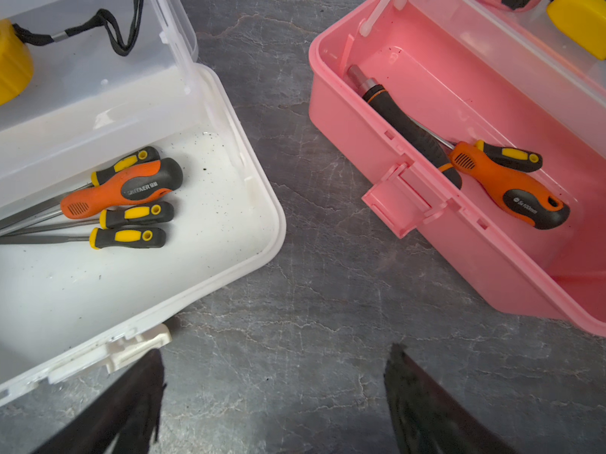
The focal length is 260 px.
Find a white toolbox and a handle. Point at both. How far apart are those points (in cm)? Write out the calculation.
White toolbox: at (19, 316), depth ≈ 21.1 cm
Handle: at (148, 180), depth ≈ 21.2 cm
Offset across the image ≈ 14.9 cm
Depth offset = 21.2 − 21.1 = 0.1 cm
Total distance = √(offset across the image² + depth offset²) = √(14.9² + 0.1²) = 14.9 cm
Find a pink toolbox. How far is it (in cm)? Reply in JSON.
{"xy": [537, 273], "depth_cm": 15.7}
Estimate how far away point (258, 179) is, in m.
0.180
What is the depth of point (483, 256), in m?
0.183
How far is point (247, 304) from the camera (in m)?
0.219
